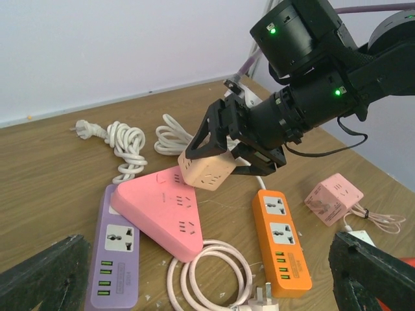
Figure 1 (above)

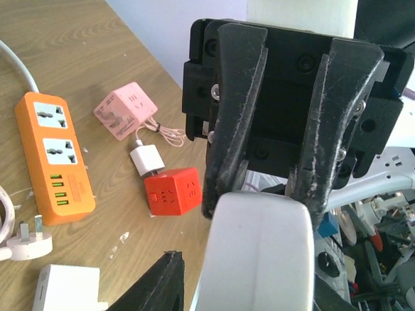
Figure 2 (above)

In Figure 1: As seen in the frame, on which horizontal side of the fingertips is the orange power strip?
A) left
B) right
B) right
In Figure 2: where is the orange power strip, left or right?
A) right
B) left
B) left
